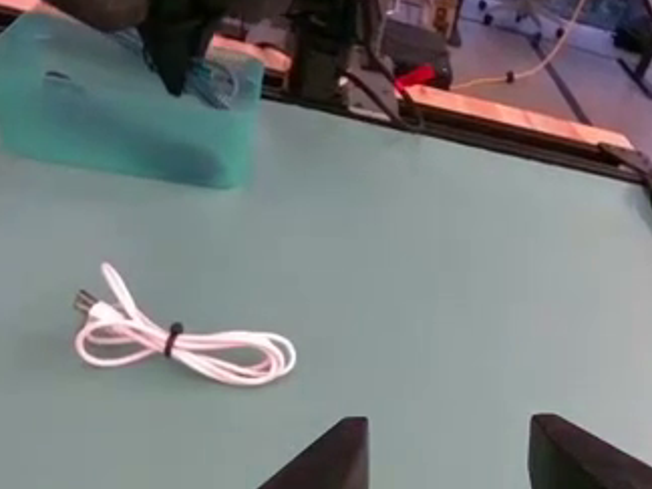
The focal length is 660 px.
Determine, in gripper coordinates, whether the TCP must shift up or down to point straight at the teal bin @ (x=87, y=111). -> Up.
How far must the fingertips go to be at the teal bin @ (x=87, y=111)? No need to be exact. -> ~0.44m.
